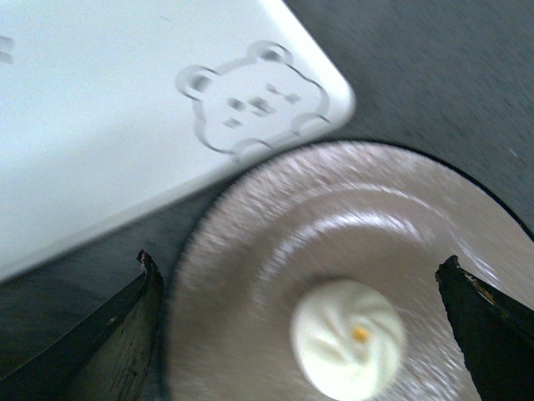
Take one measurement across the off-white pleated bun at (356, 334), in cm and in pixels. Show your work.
Physical size ≈ 6.1 cm
Endpoints: (301, 369), (394, 311)
Size in the image = √((394 − 301)² + (369 − 311)²) = 110 px
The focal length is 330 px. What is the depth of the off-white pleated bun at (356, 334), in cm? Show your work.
Distance = focal length × physical size / size in the image = 330 × 6.1 / 110 = 18.3 cm
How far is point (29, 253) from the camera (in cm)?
20.8
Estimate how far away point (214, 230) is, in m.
0.178
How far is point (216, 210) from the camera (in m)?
0.178
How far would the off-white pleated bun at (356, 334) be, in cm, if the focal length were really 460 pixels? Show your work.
Distance = focal length × physical size / size in the image = 460 × 6.1 / 110 = 25.5 cm
